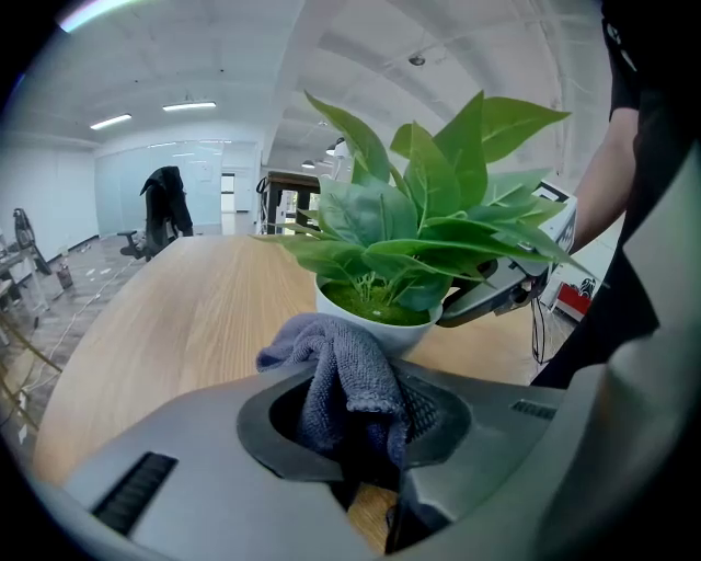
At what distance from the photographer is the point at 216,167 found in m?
3.027

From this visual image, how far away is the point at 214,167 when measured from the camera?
9.800ft

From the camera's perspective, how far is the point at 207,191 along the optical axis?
309.4 cm

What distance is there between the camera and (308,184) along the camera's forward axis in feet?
2.373
